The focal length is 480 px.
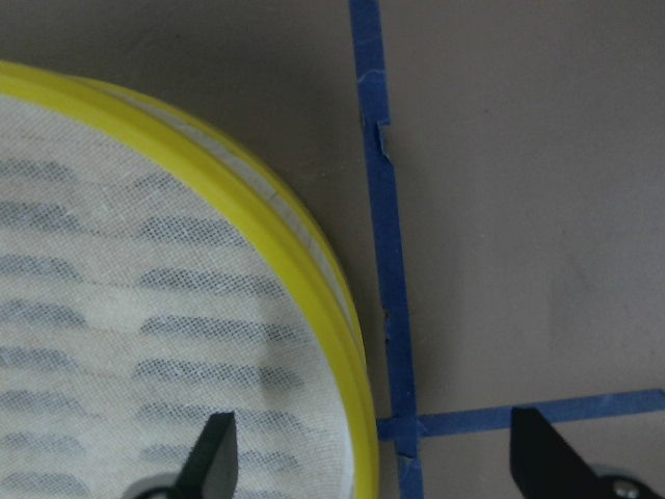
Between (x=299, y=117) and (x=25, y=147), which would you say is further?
(x=299, y=117)

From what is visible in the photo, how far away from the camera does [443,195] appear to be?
0.174m

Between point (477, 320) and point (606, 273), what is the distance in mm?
51

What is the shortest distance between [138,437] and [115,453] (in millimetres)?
11

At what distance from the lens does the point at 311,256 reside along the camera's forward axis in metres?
0.123

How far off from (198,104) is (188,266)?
5.8 cm

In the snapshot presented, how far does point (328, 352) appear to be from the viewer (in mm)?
121

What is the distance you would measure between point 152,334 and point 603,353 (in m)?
0.168

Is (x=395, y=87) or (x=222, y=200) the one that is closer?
(x=222, y=200)

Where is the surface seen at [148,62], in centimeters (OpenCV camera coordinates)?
(-6.3, -6.3, 16.4)

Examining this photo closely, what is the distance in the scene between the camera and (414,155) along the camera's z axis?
171mm

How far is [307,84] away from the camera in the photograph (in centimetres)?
16.6

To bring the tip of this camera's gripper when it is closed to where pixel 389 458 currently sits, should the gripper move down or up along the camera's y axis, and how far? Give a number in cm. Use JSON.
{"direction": "down", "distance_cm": 2.8}

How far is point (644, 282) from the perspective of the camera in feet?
0.597

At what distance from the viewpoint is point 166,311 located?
15.6cm

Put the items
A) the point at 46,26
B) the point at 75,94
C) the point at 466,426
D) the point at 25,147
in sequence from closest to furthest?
the point at 75,94 → the point at 25,147 → the point at 46,26 → the point at 466,426

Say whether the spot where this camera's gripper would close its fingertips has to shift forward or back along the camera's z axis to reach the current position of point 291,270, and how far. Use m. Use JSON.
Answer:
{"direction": "back", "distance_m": 0.044}

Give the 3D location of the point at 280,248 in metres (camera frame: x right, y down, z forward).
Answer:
(-0.013, 0.000, 0.115)

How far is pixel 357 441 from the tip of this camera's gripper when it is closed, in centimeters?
3.5

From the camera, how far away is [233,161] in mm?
126

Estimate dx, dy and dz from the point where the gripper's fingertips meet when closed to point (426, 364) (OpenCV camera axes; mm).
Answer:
(24, -13, 28)

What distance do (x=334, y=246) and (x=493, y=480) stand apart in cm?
11.9

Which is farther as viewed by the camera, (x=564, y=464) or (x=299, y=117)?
(x=299, y=117)

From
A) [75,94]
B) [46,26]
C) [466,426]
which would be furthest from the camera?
[466,426]

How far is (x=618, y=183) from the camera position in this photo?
0.571 ft

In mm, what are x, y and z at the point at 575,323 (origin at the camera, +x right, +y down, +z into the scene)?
(92, 28, 185)
